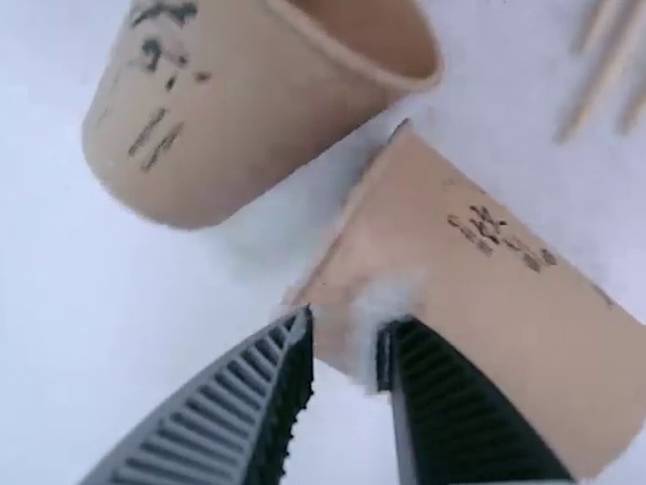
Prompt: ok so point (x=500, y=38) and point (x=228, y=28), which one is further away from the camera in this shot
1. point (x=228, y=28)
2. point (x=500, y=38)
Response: 2

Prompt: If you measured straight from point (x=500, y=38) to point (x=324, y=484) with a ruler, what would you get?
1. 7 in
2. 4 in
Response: 1

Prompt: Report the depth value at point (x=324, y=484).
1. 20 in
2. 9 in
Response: 2

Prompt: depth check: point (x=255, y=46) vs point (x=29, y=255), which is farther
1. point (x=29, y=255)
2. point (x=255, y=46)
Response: 1

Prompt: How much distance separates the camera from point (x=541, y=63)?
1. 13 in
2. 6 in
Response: 2

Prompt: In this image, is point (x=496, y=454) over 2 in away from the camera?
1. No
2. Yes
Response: 2

